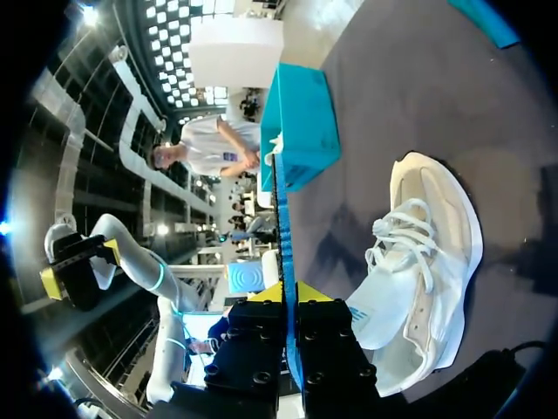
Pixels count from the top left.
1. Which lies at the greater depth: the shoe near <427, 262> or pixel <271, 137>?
pixel <271, 137>
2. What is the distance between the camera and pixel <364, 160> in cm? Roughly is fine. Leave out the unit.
32
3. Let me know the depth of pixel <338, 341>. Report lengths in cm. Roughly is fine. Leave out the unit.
6
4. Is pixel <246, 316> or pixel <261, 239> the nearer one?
pixel <246, 316>
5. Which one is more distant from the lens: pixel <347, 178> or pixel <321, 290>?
pixel <321, 290>
